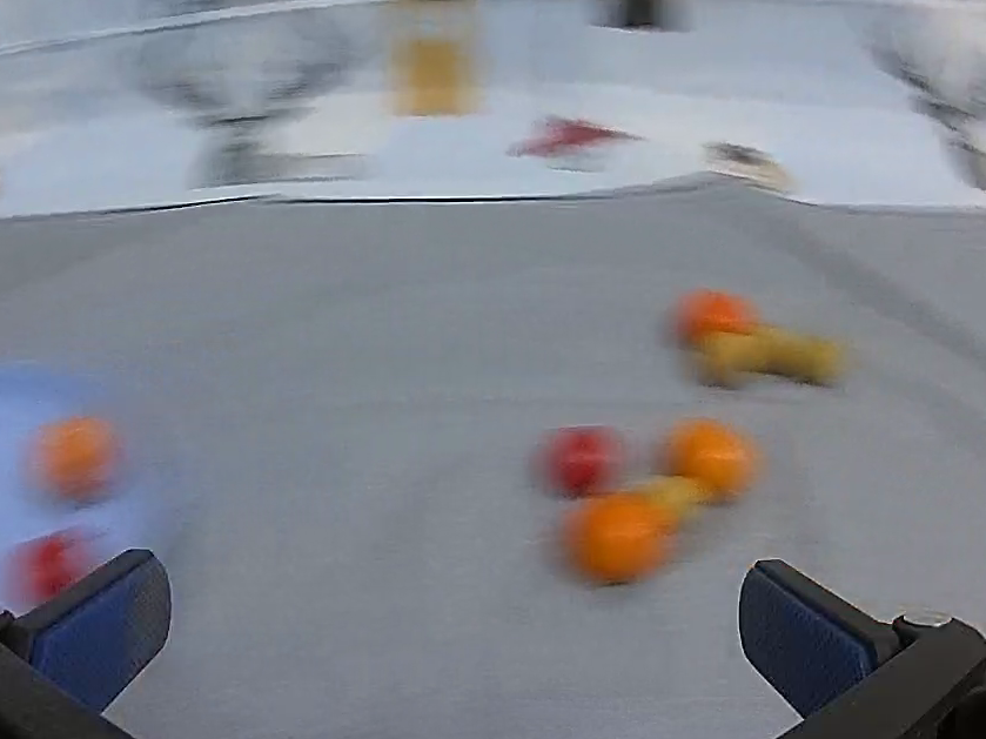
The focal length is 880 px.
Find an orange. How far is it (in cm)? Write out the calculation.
Pixel: (715, 456)
Edges: (671, 432), (751, 482)
Size in the image = sqrt((751 - 671)**2 + (482 - 432)**2) = 94 px
True size ~ 4.2 cm
Depth = focal length * true size / size in the image = 880 * 4.2 / 94 = 39.3 cm
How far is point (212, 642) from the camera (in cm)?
31.3
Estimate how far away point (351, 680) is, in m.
0.30
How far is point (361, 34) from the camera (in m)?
0.67
